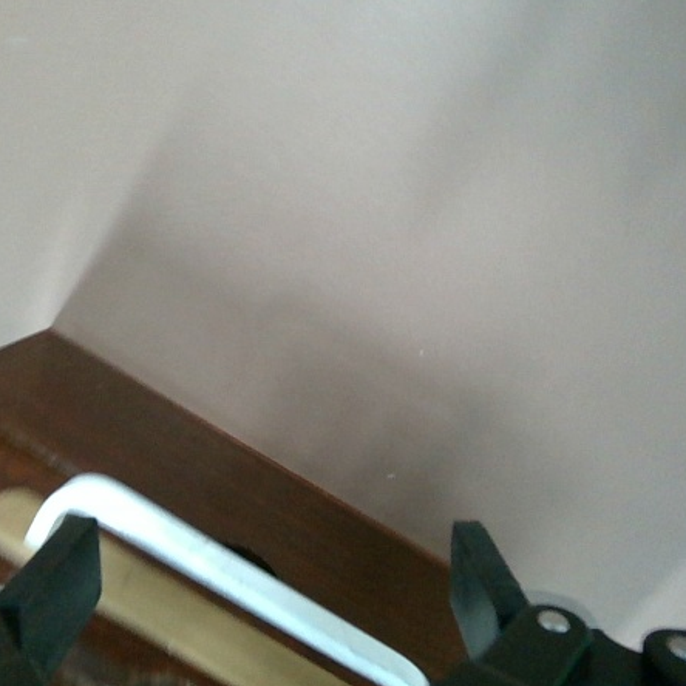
Is the closest approach of the TCP's axis to the handle at (x=230, y=577) within 2 cm? Return a boolean.
Answer:
False
Q: how far are the fingertips from the light-wood strip at (x=161, y=614), in centimeters?
Answer:
Something like 8.4 cm.
How far into the scene is the handle at (x=230, y=577), counting from the camera, in centimeters?
Answer:
The handle at (x=230, y=577) sits about 21.4 cm away.
